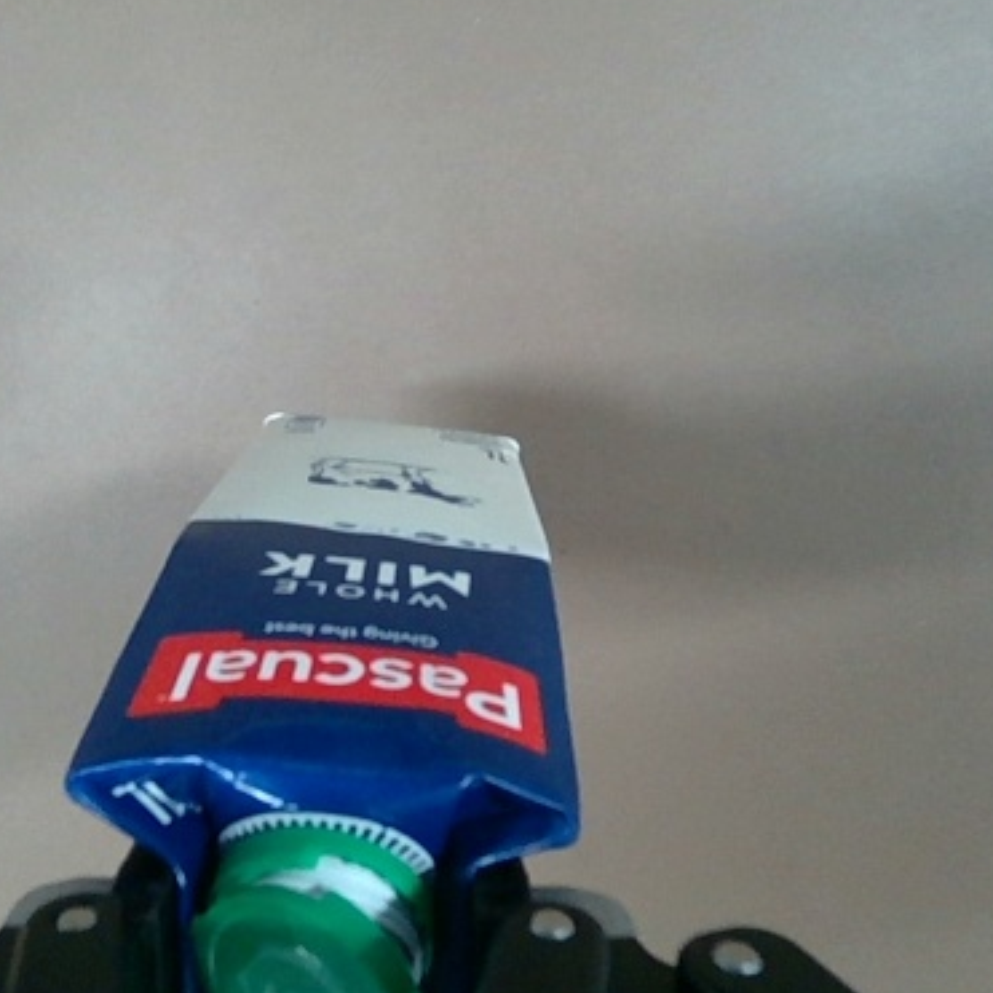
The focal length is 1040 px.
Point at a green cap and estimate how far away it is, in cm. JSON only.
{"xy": [317, 919], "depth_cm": 11.5}
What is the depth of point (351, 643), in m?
0.147
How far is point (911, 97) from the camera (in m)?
0.398
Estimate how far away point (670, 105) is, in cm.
40.4
